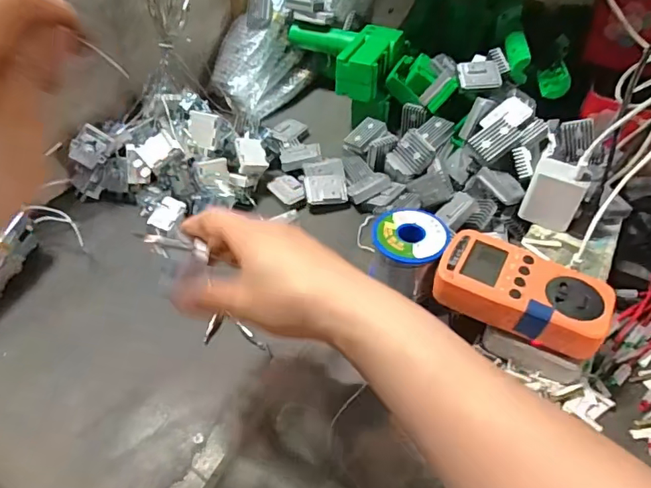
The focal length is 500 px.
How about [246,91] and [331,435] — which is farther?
[246,91]

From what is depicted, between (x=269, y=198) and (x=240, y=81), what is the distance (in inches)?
7.30

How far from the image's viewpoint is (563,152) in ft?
1.779

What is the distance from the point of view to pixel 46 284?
46.6 centimetres

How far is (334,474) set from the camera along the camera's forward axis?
1.140 ft

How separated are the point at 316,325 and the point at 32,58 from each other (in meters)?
0.162

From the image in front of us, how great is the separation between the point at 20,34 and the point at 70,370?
11.59 inches

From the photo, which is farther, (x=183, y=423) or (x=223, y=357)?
(x=223, y=357)

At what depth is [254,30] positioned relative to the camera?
641 mm

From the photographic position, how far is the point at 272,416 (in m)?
0.376

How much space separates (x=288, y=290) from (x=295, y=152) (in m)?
0.347

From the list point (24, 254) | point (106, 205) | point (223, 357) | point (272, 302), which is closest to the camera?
point (272, 302)

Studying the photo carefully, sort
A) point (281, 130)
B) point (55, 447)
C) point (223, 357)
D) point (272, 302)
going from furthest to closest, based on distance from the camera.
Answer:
point (281, 130) > point (223, 357) > point (55, 447) > point (272, 302)

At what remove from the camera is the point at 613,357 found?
410 mm

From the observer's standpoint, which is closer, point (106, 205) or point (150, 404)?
point (150, 404)

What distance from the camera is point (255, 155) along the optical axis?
0.544 metres

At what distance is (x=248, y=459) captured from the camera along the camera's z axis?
0.351 meters

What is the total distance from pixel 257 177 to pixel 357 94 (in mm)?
163

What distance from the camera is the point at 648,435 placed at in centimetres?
36.8

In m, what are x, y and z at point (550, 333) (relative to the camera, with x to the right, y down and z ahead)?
(0.164, 0.065, 0.364)

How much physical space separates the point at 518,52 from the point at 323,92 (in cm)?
27.2

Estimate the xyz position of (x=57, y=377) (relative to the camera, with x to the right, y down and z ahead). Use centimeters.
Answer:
(-21.2, 10.5, 39.5)

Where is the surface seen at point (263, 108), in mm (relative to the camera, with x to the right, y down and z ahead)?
(-82, -179, 661)
